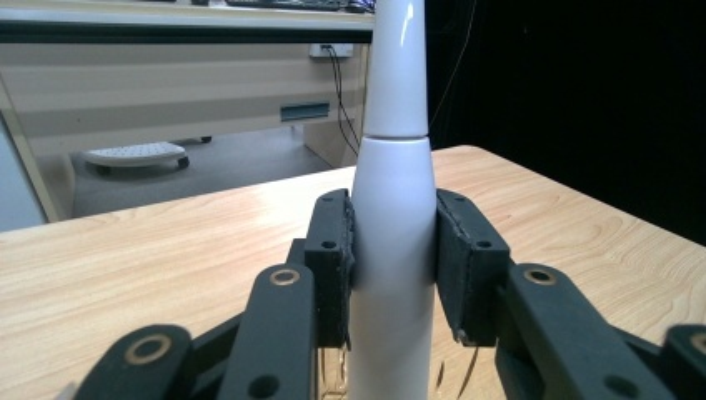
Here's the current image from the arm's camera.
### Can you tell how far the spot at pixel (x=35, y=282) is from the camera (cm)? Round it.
26 centimeters

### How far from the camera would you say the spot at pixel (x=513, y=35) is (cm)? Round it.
132 centimeters

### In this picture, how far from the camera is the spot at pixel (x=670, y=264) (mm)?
336 millimeters

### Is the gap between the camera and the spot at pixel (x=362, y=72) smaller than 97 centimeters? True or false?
false

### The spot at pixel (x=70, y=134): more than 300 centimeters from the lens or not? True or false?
false

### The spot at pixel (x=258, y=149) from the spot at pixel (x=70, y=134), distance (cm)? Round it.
95 centimeters

